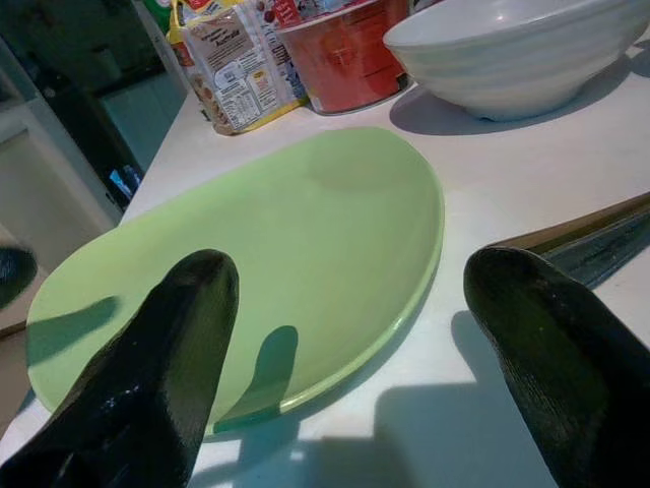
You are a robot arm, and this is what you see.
Roughly how far is point (x=598, y=186) from point (x=609, y=220) in the actual scene?
1: 3.2 cm
2: 4.8 cm
3: 2.2 cm
4: 1.5 cm
1
Depth of point (x=335, y=111) from the viewer?
1: 77.8 cm
2: 38.8 cm
3: 19.4 cm
2
i need the depth for point (x=609, y=220)
1: 15.4 cm
2: 22.9 cm
1
How far does the camera sit from point (x=380, y=327)?
1: 30.1 cm
2: 6.5 cm
3: 64.8 cm
4: 13.9 cm
4
Given 60 cm, is point (x=211, y=49) nearer the camera than that?
1: No
2: Yes
2
Find the distance between point (x=158, y=349) and the camera.
1: 6.4 cm
2: 21.5 cm
3: 11.8 cm
1
what depth is point (x=543, y=187) at
1: 19.2 cm
2: 28.2 cm
1
Report the depth value at point (x=598, y=186).
1: 17.9 cm
2: 25.8 cm
3: 53.3 cm
4: 37.1 cm
1
